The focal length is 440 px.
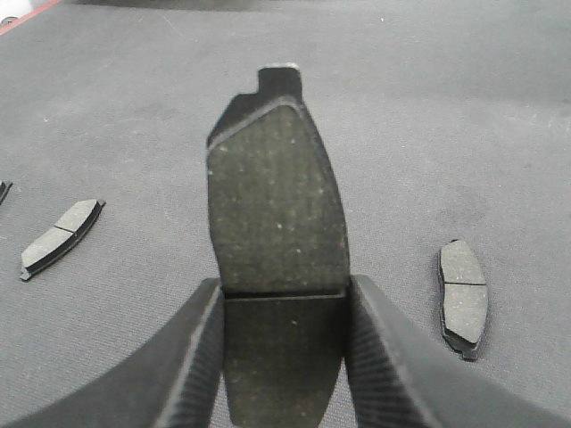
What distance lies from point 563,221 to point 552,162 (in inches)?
3.55

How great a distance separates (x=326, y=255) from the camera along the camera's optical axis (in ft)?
0.375

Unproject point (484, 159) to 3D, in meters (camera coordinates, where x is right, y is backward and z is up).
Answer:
(0.222, -0.496, 0.045)

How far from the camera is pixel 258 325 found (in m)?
0.119

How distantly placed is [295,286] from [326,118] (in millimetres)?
496

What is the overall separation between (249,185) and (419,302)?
304mm

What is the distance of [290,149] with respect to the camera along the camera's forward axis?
107 mm

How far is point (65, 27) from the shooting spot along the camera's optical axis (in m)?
0.948

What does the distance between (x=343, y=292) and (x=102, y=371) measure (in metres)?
0.315

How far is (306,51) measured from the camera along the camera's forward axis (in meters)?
0.745

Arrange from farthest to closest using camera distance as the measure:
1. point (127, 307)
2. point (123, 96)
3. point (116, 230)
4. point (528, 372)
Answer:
1. point (123, 96)
2. point (116, 230)
3. point (127, 307)
4. point (528, 372)

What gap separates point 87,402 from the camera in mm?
67

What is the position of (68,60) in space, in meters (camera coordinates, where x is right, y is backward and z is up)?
(-0.399, -0.816, 0.257)

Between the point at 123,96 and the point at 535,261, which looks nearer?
the point at 535,261

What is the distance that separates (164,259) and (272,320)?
342mm

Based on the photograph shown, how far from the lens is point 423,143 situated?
53.0 centimetres

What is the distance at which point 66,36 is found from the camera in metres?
0.908

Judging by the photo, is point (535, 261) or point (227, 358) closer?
point (227, 358)

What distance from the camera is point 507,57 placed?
659 mm

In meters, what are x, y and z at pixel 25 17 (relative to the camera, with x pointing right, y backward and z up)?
(-0.604, -1.030, 0.425)

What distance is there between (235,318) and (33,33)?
1.048m

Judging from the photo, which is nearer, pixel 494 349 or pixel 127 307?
pixel 494 349

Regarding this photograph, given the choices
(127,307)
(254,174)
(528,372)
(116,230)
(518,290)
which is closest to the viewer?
(254,174)
